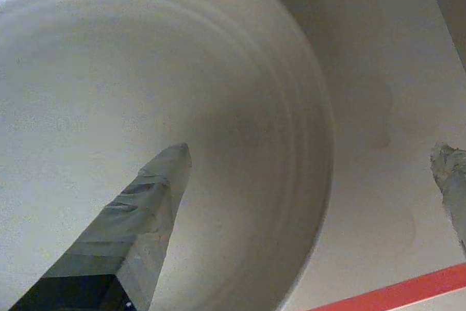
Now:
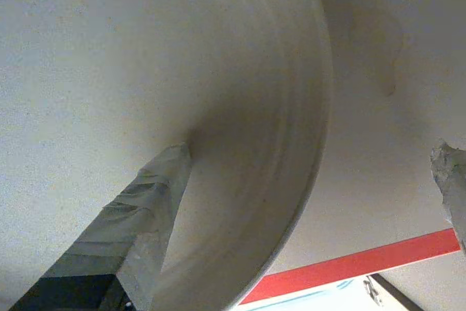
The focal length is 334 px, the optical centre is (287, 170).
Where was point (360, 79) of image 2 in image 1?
[357, 135]
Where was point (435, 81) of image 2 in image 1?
[423, 134]
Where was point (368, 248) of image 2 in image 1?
[375, 288]
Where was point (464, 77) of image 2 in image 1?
[447, 130]
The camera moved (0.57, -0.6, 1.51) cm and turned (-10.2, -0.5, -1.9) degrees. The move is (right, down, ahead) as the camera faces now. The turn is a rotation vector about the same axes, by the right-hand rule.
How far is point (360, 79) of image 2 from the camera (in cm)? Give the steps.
In image 1: (357, 135)
Lens distortion: small
Corrected for the turn = (357, 135) rotated by (10.2, 0.5, 1.9) degrees = (365, 75)
Shift in x = 365 - 360 = 5 px, too small to triangulate
Depth ~ 14.9 cm
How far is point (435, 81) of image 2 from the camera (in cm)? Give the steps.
In image 1: (423, 134)
Lens distortion: small
Corrected for the turn = (423, 134) rotated by (10.2, 0.5, 1.9) degrees = (433, 77)
Shift in y = 77 - 81 = -4 px, too small to triangulate
Depth ~ 15.1 cm
